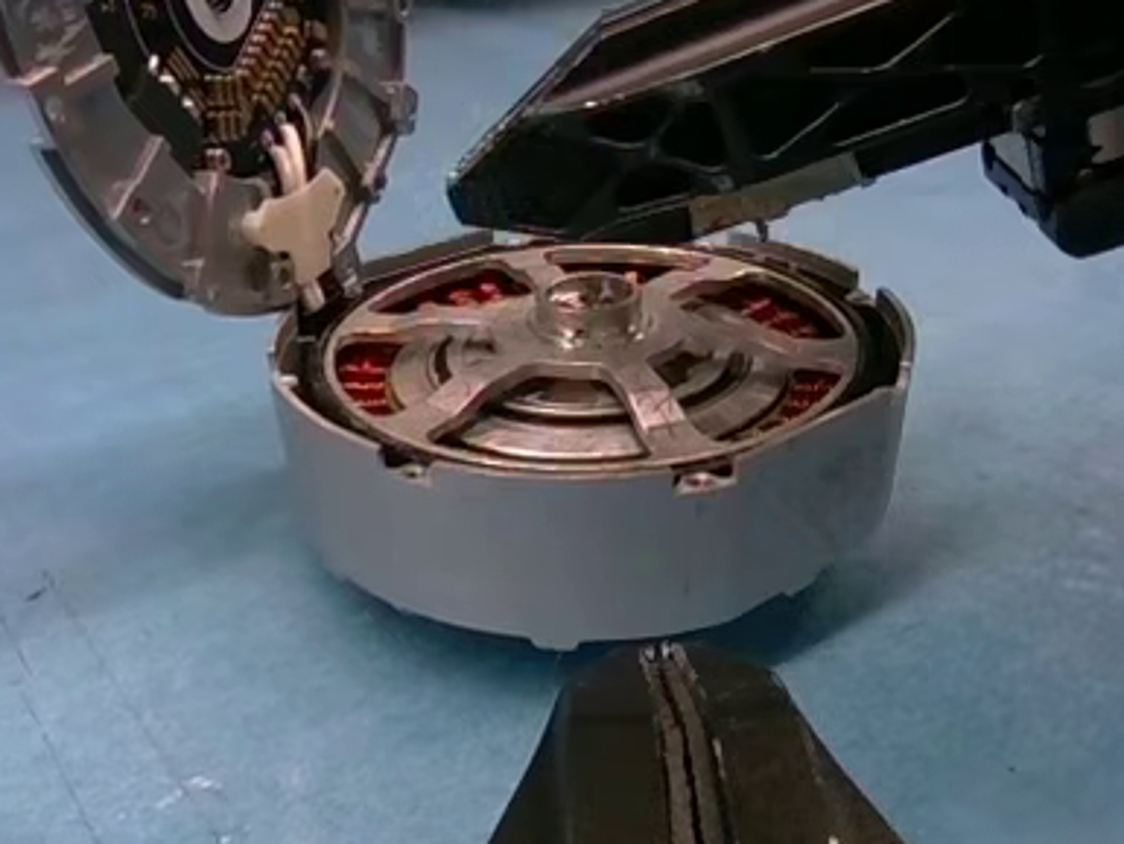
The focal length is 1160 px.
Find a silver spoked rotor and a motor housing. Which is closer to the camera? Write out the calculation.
Silver spoked rotor: at (599, 346), depth ≈ 16.6 cm
Motor housing: at (588, 477), depth ≈ 13.7 cm
Compare the depths: 13.7 < 16.6
Answer: motor housing
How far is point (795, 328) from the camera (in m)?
0.177
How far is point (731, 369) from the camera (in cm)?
16.4
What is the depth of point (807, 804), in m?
0.072
